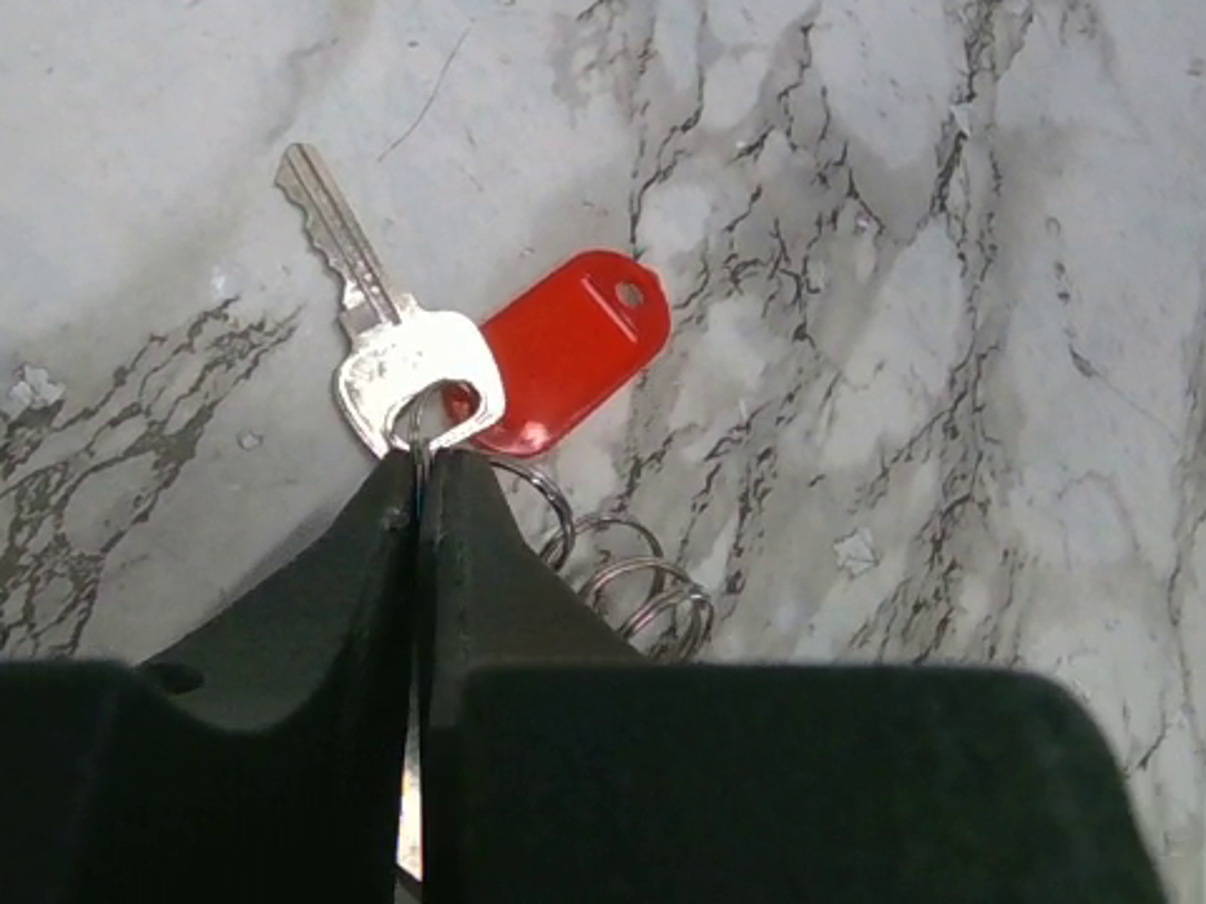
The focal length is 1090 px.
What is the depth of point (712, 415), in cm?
19.7
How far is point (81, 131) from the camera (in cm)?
15.4
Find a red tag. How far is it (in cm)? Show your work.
Location: (564, 352)
Edge pixels: (516, 300), (604, 403)
Size in the image = sqrt((604 - 516)^2 + (403 - 300)^2) = 135 px
Actual size: about 2.2 cm
Depth = focal length * actual size / size in the image = 1090 * 2.2 / 135 = 17.8 cm
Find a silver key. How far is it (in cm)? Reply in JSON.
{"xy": [375, 312], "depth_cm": 16.9}
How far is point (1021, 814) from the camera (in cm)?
3.0
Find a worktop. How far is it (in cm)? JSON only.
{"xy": [963, 101], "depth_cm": 27.0}
